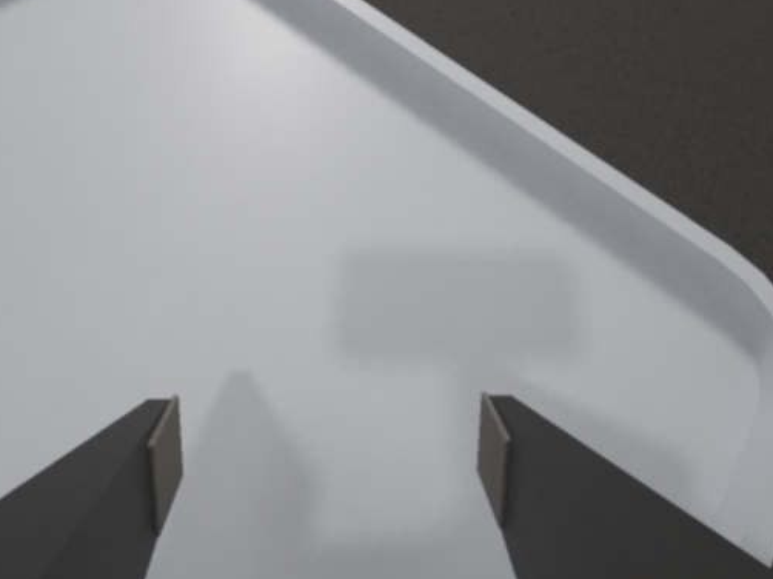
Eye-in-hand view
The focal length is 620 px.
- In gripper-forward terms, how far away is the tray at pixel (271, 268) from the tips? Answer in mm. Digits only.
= 59
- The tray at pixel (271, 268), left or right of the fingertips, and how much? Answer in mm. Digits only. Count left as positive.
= 16
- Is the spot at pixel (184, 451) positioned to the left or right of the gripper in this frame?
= left
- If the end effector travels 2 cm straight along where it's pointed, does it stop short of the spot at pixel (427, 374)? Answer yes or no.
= Yes
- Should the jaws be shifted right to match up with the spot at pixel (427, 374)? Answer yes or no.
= Yes
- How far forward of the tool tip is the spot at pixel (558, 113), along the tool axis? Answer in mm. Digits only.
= 119
